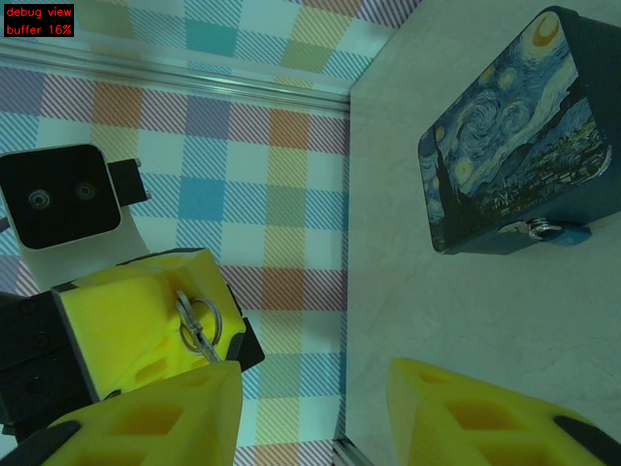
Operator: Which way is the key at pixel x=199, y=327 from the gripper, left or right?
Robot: To line up with the key at pixel x=199, y=327, the gripper must shift left.
